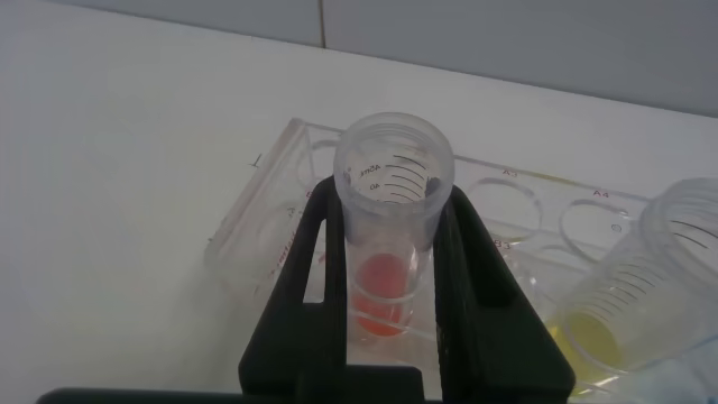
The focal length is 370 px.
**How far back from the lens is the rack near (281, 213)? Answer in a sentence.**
The distance between the lens and the rack near (281, 213) is 0.237 m.

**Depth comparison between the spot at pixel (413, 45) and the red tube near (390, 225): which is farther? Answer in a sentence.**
Ranking the spot at pixel (413, 45) and the red tube near (390, 225) by depth, the farther comes out as the spot at pixel (413, 45).

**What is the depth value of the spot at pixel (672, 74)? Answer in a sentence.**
Relative to the camera, the spot at pixel (672, 74) sits at a depth of 0.273 m.

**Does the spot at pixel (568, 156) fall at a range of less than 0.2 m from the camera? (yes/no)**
no

